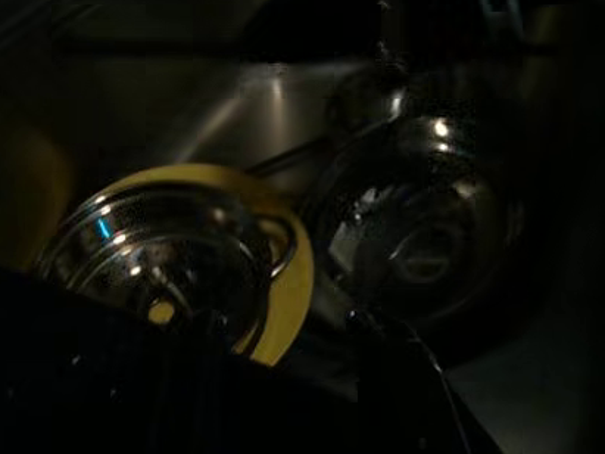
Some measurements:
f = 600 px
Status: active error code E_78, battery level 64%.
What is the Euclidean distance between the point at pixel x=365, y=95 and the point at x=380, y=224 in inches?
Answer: 5.4
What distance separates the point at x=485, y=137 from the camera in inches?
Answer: 18.7
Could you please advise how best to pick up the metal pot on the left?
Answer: Grip it gently by its side handle.
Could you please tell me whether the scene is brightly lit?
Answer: No, it is quite dark.
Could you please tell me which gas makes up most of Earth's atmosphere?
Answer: Nitrogen.
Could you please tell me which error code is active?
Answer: The active error code is E_78.
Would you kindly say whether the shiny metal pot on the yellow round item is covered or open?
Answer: It is open.
